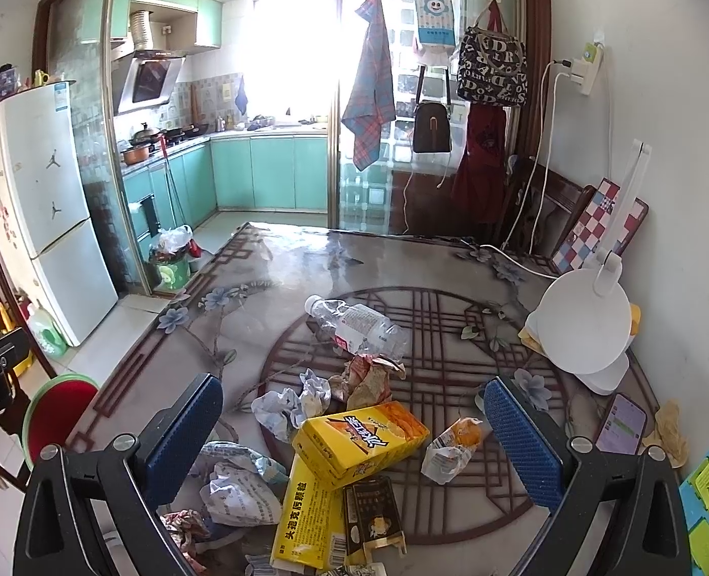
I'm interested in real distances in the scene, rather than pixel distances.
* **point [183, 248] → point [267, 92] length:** 1946 mm
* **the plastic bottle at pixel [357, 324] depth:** 406 mm
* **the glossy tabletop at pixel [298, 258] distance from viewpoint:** 644 mm
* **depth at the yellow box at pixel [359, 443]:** 235 mm
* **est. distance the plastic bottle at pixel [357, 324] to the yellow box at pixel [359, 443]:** 189 mm
